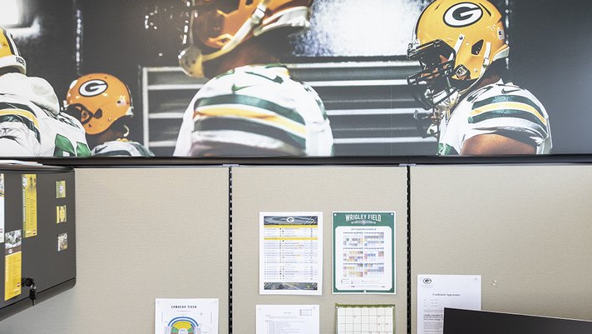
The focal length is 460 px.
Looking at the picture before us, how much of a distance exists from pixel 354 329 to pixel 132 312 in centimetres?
67

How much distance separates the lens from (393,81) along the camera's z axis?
1.48 m

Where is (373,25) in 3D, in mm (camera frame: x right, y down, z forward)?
(253, -459, 1491)

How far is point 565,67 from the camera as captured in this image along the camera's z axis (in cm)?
147

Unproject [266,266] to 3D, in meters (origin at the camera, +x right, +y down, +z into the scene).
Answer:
(-0.09, 0.30, 1.36)

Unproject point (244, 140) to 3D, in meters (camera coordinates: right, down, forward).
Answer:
(-0.17, -0.09, 1.48)

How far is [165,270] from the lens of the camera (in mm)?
1369

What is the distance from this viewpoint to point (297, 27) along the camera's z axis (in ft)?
4.89

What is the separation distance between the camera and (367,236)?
4.48ft

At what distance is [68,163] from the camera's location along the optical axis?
4.78 feet

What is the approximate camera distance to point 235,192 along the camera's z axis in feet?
4.52

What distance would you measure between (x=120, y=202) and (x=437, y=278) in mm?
984

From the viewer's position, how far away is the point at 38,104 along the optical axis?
151 centimetres

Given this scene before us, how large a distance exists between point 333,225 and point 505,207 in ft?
1.70

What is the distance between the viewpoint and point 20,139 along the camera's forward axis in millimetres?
1516

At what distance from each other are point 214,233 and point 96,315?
0.43 metres

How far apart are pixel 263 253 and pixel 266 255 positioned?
0.01 m

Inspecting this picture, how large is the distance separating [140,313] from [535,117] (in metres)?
1.38
